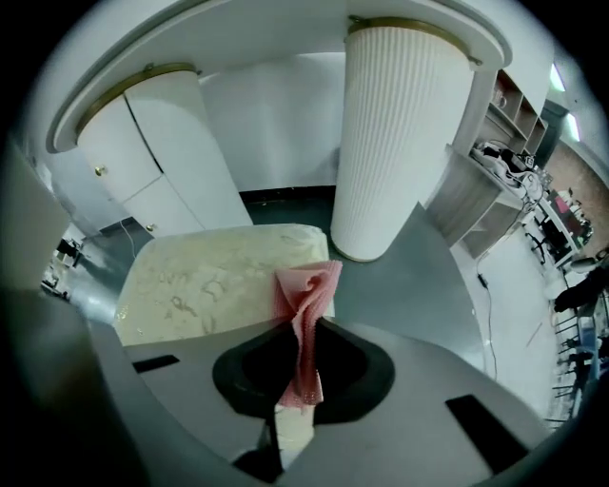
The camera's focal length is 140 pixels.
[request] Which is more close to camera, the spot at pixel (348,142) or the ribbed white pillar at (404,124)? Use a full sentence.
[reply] Of the spot at pixel (348,142) and the ribbed white pillar at (404,124), the one in front from the camera's view is the ribbed white pillar at (404,124).
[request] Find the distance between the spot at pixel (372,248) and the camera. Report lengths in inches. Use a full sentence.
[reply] Relative to the camera, the spot at pixel (372,248) sits at a depth of 20.3 in.
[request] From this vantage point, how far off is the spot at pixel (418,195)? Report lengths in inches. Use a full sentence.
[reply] The photo places the spot at pixel (418,195) at a depth of 13.1 in.
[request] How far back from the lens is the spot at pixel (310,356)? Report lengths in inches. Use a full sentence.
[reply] The spot at pixel (310,356) is at a depth of 3.4 in.
